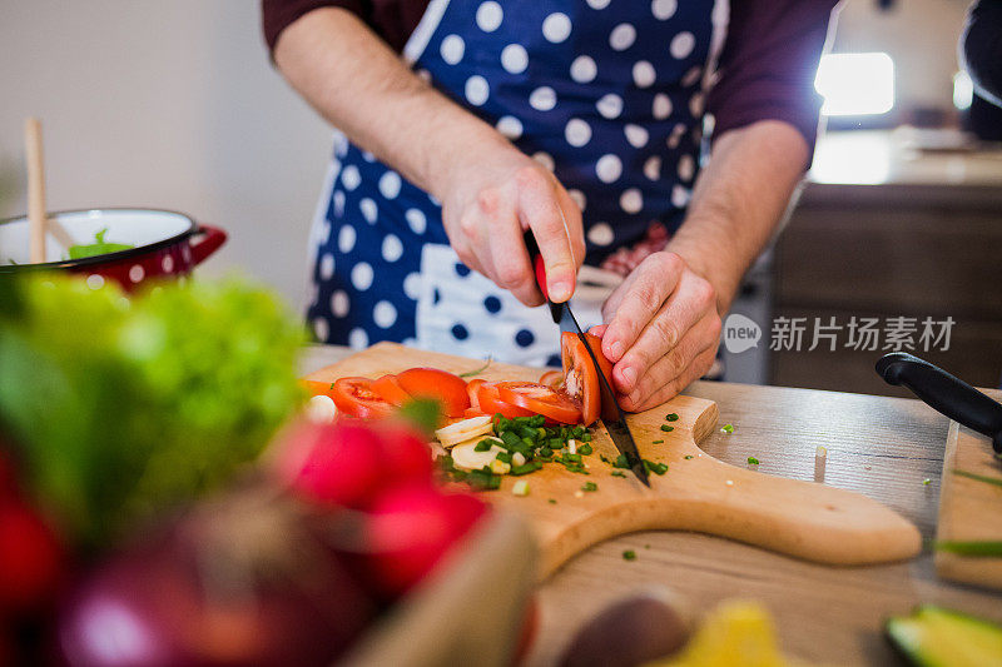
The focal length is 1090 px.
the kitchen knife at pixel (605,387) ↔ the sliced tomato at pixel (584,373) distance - 2cm.
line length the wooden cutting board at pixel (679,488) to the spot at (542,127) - 38cm.
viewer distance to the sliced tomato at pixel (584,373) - 72cm.
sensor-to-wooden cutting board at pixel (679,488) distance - 64cm.
